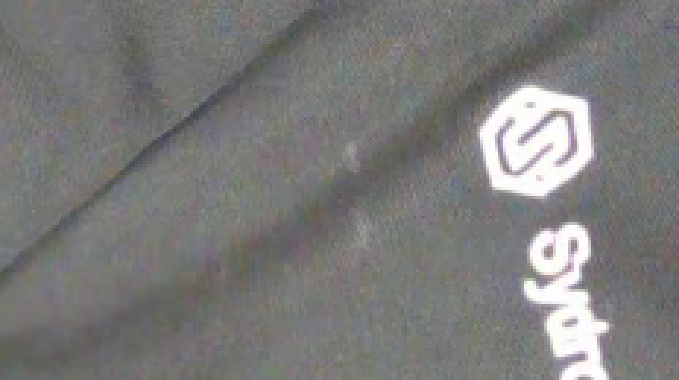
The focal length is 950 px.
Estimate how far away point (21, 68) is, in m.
0.213
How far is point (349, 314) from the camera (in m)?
0.210
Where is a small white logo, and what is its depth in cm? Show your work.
Pixel: (537, 133)
Endpoints: (481, 141), (589, 141)
Size in pixels = 589 - 481 = 108 px
True size ≈ 2.1 cm
Distance from the camera = focal length · true size / size in pixels = 950 · 2.1 / 108 = 18.5 cm
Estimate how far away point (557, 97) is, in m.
0.192
